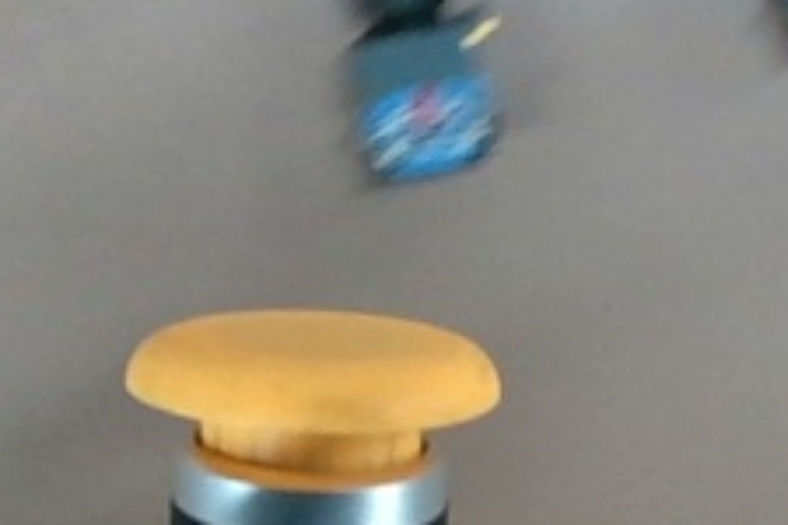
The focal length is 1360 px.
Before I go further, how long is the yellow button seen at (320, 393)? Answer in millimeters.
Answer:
39 millimeters
